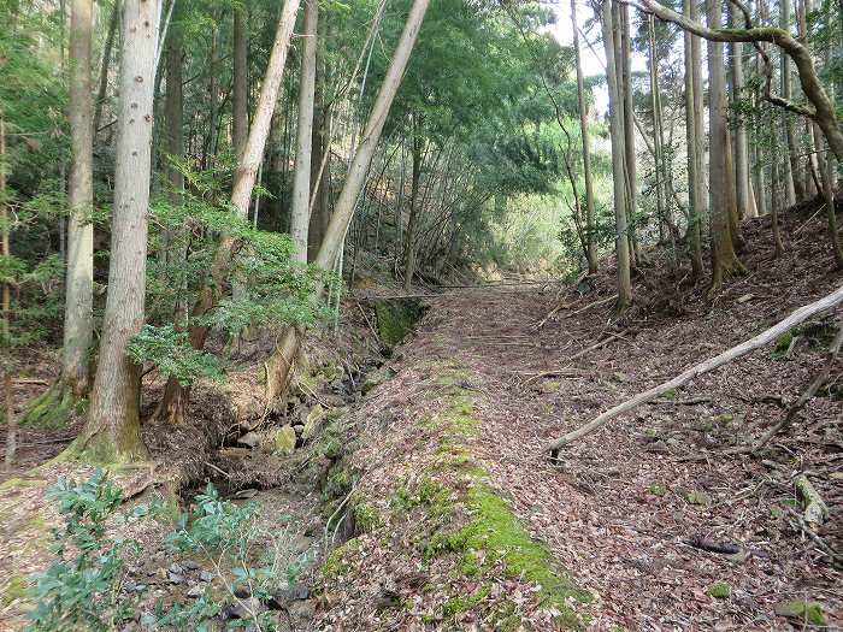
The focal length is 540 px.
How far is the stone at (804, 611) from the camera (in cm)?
270.1
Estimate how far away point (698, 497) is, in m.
4.066
